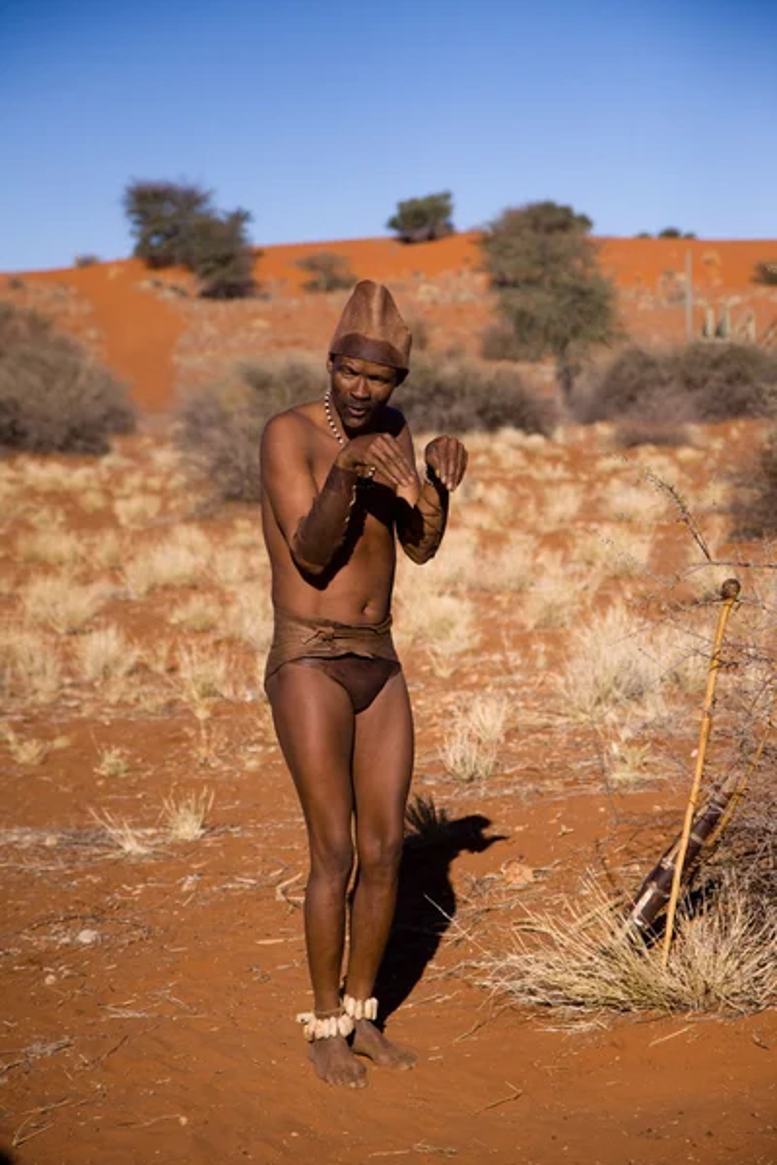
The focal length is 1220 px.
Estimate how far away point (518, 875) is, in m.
4.912
